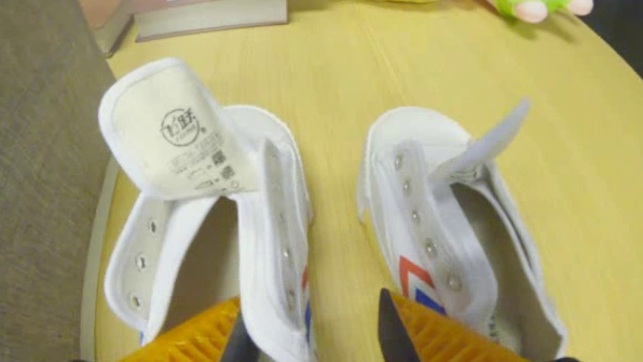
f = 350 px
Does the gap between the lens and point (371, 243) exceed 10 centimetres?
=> Yes.
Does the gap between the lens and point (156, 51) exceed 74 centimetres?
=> No.
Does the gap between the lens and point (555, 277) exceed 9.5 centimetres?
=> Yes.
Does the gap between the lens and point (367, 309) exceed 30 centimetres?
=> No.
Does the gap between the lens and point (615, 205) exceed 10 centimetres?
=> Yes.
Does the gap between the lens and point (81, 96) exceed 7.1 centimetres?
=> Yes.
